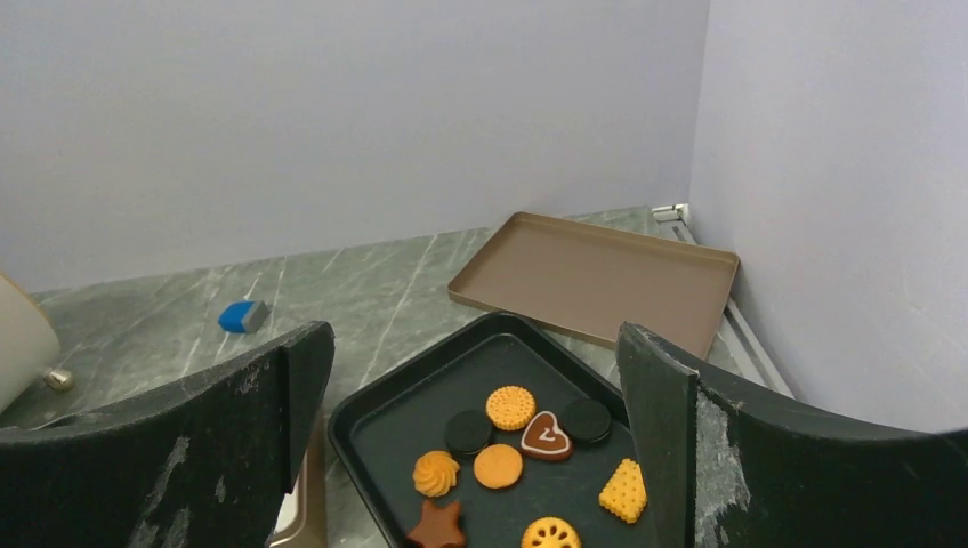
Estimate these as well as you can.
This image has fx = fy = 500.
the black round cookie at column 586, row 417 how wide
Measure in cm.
4.3
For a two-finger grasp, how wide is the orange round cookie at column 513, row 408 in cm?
4.9
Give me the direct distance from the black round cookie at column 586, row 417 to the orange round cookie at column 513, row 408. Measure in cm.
7.1
